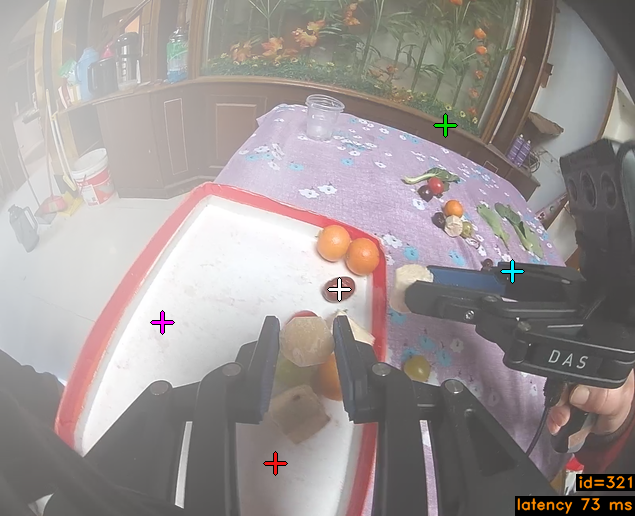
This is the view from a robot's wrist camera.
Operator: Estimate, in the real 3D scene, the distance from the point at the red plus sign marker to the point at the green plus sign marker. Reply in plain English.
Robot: Estimated: 62.1in.
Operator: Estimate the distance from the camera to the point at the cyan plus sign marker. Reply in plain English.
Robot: 4.7in from the camera.
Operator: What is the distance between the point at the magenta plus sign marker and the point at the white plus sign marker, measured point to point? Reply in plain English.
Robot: About 5.9in apart.
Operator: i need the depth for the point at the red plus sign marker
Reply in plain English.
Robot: The depth is 4.8in.
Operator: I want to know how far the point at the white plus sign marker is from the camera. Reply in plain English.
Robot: It's about 8.1in away.
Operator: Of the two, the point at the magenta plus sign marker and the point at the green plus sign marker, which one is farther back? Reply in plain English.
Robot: The point at the green plus sign marker, it's more distant.
